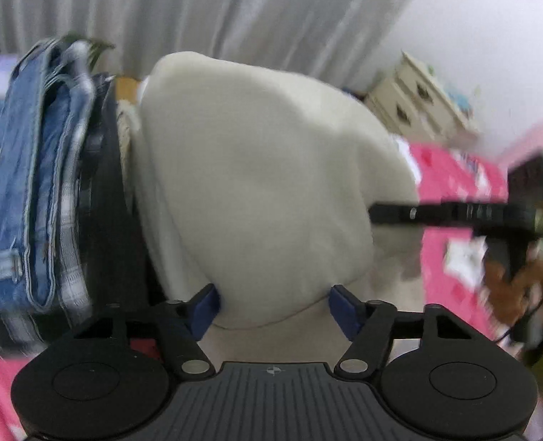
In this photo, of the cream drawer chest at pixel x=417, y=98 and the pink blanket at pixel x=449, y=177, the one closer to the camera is the pink blanket.
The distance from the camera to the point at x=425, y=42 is 1.04 metres.
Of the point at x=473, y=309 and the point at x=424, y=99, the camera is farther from the point at x=424, y=99.
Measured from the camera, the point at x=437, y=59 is 1.10 metres away.
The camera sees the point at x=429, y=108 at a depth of 1.07 metres.
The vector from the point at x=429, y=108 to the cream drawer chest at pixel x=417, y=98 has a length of 0.09 metres.
